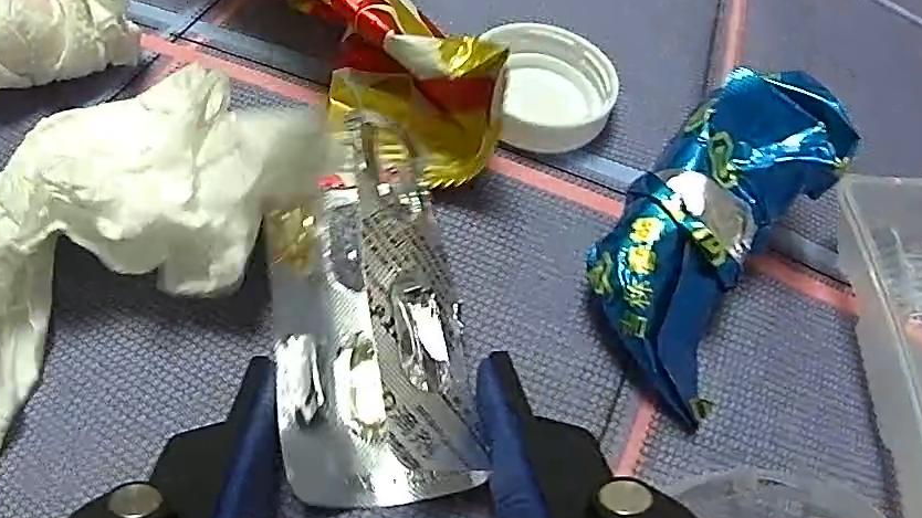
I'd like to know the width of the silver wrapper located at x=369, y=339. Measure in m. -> 0.034 metres
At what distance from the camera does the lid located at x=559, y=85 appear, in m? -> 0.173 metres
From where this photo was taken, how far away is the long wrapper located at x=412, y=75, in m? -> 0.143 metres
